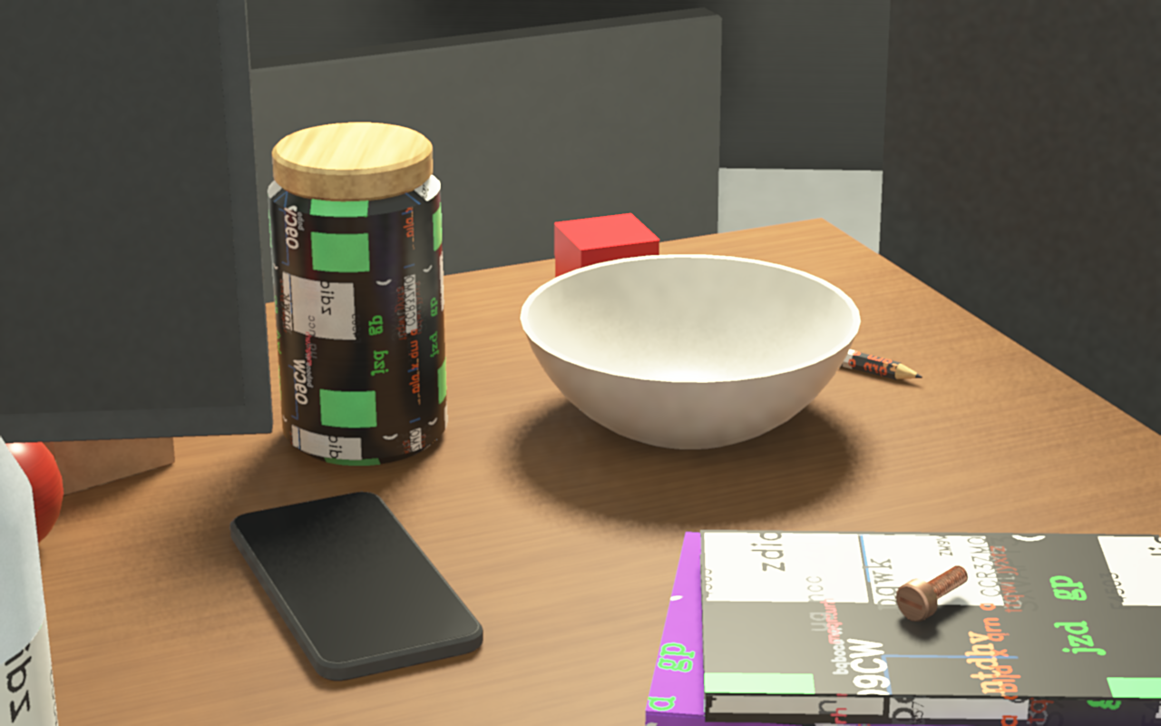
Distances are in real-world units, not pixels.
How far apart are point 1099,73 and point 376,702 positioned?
52.6cm

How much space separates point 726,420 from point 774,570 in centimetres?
14.7

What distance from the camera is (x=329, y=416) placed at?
1056 mm

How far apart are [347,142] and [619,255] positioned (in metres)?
0.213

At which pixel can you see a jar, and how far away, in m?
[358,292], 1.030 m

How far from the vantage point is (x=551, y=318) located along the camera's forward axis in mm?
1127

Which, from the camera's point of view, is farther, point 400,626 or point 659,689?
point 400,626

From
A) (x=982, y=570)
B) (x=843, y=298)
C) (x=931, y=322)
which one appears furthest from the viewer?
(x=931, y=322)

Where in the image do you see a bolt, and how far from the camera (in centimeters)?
(927, 593), 86.3 centimeters

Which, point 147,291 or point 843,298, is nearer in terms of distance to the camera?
point 147,291

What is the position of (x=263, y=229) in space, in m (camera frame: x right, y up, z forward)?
(-0.438, 0.185, 3.210)

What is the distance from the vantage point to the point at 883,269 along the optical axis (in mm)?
1297

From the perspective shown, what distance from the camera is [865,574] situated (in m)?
0.904

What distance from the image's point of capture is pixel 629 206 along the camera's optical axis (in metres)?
3.425

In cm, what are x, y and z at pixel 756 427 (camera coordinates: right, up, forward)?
(8.0, -3.0, 106.0)

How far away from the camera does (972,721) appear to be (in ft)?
2.706

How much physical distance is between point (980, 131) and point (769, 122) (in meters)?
2.582

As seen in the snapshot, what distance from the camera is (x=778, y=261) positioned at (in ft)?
4.298

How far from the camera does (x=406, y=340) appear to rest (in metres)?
1.048
